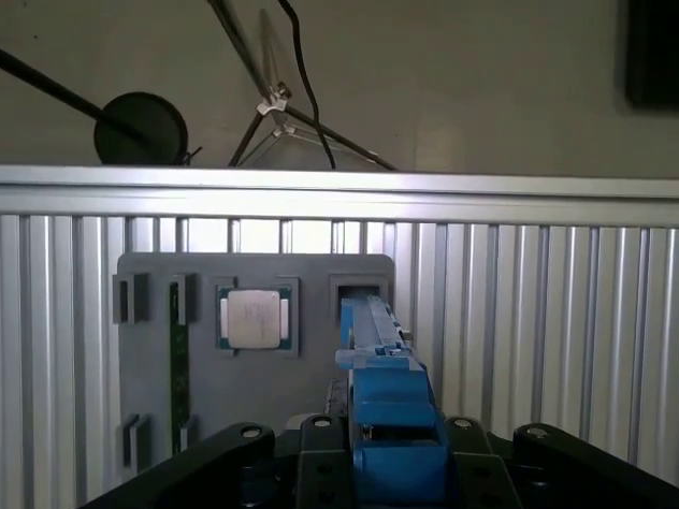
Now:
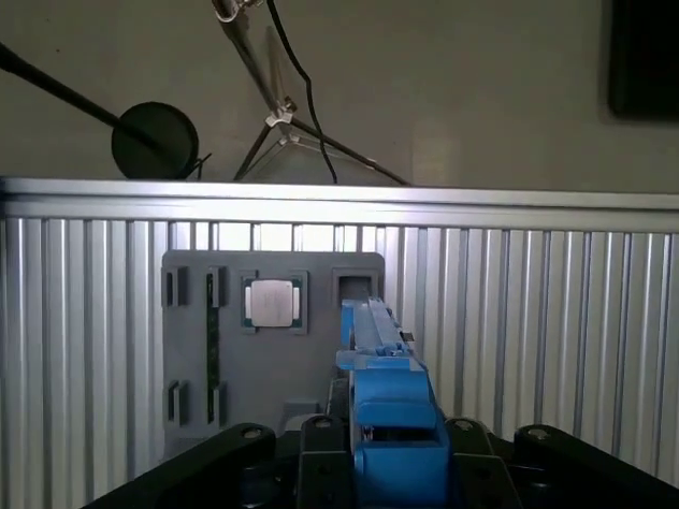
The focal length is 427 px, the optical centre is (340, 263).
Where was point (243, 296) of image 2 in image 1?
[218, 311]
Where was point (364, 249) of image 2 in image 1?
[369, 251]
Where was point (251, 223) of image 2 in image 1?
[229, 219]
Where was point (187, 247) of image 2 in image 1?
[149, 249]
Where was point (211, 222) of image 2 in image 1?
[178, 218]
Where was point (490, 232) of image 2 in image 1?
[524, 229]
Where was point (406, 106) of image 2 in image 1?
[410, 96]
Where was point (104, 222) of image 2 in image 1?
[46, 218]
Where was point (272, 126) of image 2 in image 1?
[264, 114]
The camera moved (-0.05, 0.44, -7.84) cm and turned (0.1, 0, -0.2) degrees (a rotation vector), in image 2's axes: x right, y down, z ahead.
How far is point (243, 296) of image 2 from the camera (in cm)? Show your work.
In image 1: (218, 311)
Lens distortion: small
Corrected for the turn = (218, 311) rotated by (-0.1, 0, 0.2) degrees = (218, 311)
Disparity in x = 218 − 243 = -25 px
Pixels from centre = 218 − 340 = -122 px
Depth = (focal length × move right − pixels from centre × move ahead) / disparity = (427 × (-0.05) − (-122) × (-7.84)) / (-25) = (-21.35 − 956.48) / (-25) = -977.83 / (-25) = 39.1 cm
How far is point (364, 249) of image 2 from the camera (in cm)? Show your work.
In image 1: (369, 251)
Lens distortion: small
Corrected for the turn = (369, 251) rotated by (-0.1, 0, 0.2) degrees = (369, 252)
Disparity in x = 369 − 364 = 5 px, too small to triangulate
Depth by eye ≈ 40.7 cm
